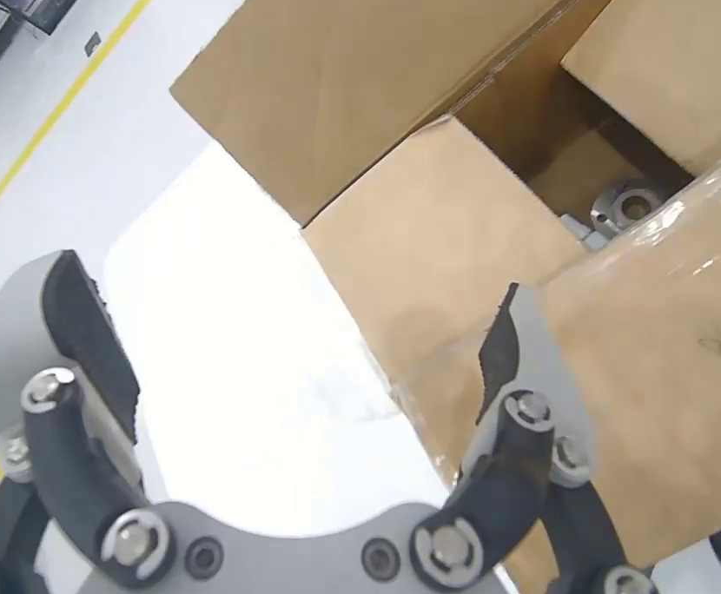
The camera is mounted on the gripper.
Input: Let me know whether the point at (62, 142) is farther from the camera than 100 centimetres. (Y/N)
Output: Y
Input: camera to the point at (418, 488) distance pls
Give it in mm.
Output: 389 millimetres
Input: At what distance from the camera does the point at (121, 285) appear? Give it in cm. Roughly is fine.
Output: 59 centimetres
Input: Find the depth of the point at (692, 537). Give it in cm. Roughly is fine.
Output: 19 centimetres
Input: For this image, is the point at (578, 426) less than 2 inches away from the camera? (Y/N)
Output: N
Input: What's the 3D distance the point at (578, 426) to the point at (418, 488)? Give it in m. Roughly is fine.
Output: 0.33 metres
